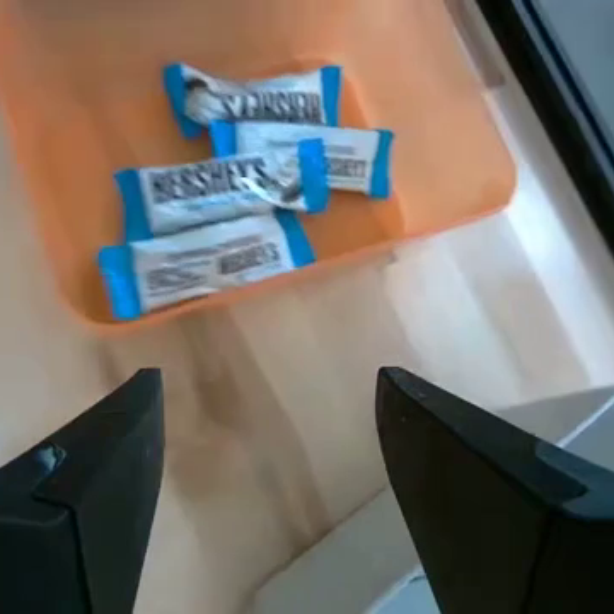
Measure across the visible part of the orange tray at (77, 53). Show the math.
True size ≈ 19.4 cm
Opposite edges: (26, 180), (456, 36)
Apparent size = √((456 − 26)² + (180 − 36)²) = 453 px
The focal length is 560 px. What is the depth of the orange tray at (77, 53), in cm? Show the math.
Distance from the camera = focal length × true size / apparent size = 560 × 19.4 / 453 = 24.0 cm
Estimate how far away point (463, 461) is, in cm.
7.7
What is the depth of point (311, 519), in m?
0.240
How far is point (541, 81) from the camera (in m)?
0.311
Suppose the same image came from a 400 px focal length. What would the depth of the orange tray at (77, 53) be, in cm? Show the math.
Distance from the camera = focal length × true size / apparent size = 400 × 19.4 / 453 = 17.1 cm
